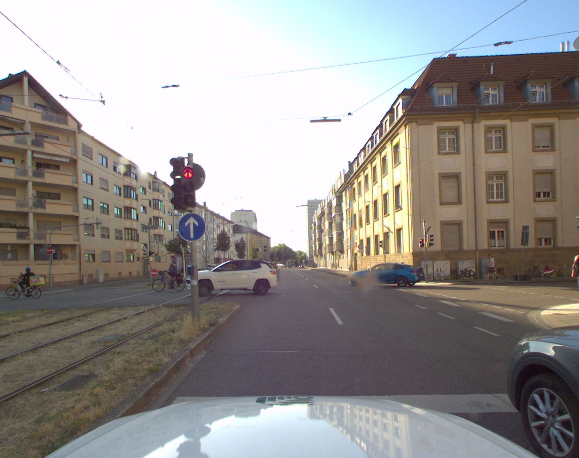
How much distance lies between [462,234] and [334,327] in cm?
2067

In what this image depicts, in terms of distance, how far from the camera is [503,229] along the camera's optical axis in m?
25.6

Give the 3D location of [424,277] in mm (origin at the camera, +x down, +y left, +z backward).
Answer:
(2748, -7595, -19949)

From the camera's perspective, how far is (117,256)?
141 feet

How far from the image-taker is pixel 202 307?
37.2 ft

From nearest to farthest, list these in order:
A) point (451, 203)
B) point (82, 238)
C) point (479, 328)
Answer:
point (479, 328) → point (451, 203) → point (82, 238)

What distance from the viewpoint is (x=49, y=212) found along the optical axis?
31860mm

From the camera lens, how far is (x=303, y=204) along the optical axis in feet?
142

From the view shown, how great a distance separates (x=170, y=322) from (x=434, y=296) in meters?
10.8

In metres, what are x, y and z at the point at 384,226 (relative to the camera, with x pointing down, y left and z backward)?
(-0.14, -8.49, -32.06)

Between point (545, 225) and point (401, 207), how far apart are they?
9.79 meters

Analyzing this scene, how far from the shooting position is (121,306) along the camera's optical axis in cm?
1268

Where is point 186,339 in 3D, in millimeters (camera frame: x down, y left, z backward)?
(2052, 1920, -6374)

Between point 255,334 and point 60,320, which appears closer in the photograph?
point 255,334

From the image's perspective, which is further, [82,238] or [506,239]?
[82,238]

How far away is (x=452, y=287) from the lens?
1822cm

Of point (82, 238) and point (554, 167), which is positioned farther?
point (82, 238)

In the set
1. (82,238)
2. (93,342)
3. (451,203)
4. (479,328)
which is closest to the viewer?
(93,342)

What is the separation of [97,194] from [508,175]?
39.4m

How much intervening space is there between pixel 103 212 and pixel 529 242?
41.4 meters

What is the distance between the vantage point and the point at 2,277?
28.8 meters

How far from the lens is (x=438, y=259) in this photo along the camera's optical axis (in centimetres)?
2506

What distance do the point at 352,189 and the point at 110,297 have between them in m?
34.5
